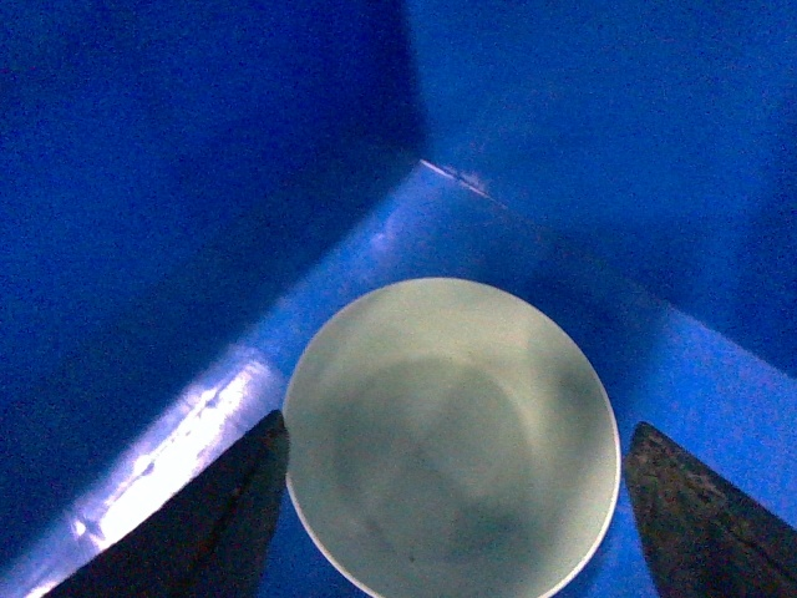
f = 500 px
Q1. After a 0.2 m push forward along its pointing axis, is the end effector still shy of the green bowl at pixel x=451, y=436?
A: No B: Yes
A1. A

Q2. wrist camera vertical offset from the tool axis to the green bowl at pixel x=451, y=436
A: 0.090 m up B: 0.090 m down
A2. B

